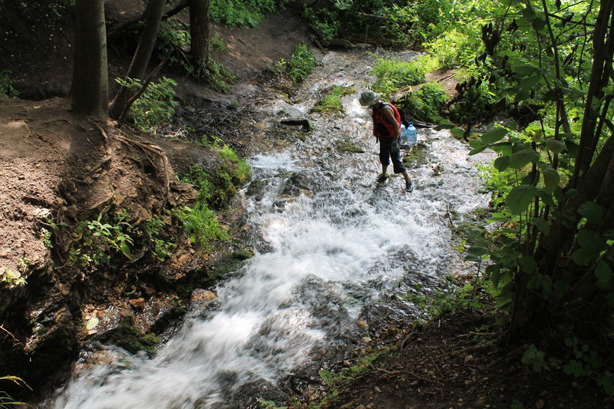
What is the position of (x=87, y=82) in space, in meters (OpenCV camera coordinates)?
(-3.20, -1.78, 5.81)

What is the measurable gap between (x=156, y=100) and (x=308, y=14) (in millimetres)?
10751

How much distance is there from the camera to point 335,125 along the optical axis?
1023 centimetres

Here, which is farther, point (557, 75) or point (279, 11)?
point (279, 11)

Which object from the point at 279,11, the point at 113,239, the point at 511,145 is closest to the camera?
the point at 511,145

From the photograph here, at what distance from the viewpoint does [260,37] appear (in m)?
14.5

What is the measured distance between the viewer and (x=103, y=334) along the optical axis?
448 centimetres

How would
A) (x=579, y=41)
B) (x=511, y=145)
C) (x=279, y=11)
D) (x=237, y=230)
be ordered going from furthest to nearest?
(x=279, y=11) > (x=237, y=230) > (x=579, y=41) > (x=511, y=145)

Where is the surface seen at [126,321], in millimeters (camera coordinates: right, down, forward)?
(-2129, 1374, 4684)

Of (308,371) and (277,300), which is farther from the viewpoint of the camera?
(277,300)

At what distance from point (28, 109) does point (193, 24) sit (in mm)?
5590

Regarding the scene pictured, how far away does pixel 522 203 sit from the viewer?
6.59 feet

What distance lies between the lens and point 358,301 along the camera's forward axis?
5109mm

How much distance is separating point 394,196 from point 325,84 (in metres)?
6.43

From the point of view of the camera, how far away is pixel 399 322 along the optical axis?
4.60 meters

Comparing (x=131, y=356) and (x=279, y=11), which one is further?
(x=279, y=11)

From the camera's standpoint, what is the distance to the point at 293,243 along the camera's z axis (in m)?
6.48

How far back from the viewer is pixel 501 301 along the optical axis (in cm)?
304

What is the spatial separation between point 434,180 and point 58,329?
6666mm

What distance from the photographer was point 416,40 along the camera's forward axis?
15.7m

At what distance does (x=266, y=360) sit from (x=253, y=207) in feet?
10.4

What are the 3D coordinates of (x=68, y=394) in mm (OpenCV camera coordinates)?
(-2363, 1887, 3941)

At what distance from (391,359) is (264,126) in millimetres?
7110
